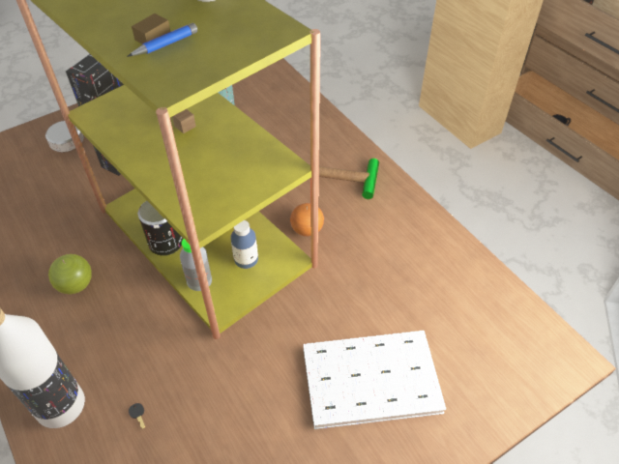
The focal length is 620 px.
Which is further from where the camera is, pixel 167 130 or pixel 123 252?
pixel 123 252

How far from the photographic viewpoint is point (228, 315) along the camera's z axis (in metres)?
1.21

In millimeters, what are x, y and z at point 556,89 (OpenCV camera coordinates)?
(1032, -596, 2599)

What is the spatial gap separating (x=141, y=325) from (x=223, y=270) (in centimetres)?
19.7

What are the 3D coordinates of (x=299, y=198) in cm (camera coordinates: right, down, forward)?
(-2.4, -7.7, 142.3)

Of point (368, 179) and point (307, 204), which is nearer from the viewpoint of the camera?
point (307, 204)

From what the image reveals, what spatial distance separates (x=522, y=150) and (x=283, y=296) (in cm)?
164.2

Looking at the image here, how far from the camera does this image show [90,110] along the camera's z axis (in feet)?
3.88

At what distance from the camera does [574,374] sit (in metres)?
1.14

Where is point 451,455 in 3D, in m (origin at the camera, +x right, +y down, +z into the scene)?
(0.240, 0.380, 1.050)

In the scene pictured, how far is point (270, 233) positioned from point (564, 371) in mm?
640

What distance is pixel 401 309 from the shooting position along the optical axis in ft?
4.04

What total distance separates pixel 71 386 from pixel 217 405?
9.98 inches

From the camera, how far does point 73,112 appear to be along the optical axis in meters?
1.18

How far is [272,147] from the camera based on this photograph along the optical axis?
111.5cm

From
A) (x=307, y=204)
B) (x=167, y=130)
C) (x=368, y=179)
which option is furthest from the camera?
(x=368, y=179)

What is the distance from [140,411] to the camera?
3.595 ft

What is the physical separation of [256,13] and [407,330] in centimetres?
65.2

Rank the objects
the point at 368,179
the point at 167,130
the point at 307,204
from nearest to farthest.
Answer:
the point at 167,130 < the point at 307,204 < the point at 368,179

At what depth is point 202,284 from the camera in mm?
1046

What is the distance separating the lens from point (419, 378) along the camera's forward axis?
111.9 centimetres

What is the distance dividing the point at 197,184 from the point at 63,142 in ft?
2.03
